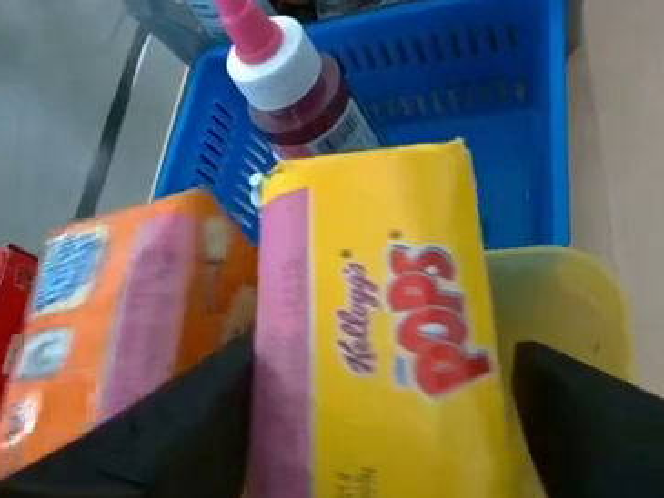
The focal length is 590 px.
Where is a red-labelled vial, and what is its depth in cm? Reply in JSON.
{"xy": [306, 117], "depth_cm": 18.9}
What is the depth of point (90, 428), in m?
0.11
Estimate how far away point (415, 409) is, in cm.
8.3
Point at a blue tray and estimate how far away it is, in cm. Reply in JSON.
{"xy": [452, 57], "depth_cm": 23.5}
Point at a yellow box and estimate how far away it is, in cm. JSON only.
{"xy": [384, 471], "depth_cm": 8.1}
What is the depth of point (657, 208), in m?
0.21
